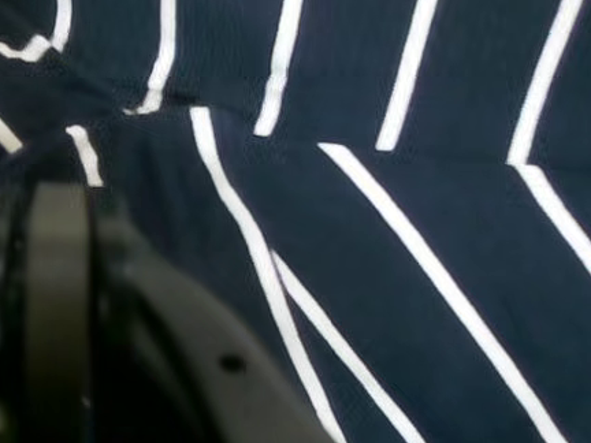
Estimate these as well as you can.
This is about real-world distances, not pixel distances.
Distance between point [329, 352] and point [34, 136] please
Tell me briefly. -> Straight line: 8.0 centimetres.
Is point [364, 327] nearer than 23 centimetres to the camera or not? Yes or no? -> Yes.
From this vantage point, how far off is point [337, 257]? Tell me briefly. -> That's 17.1 centimetres.
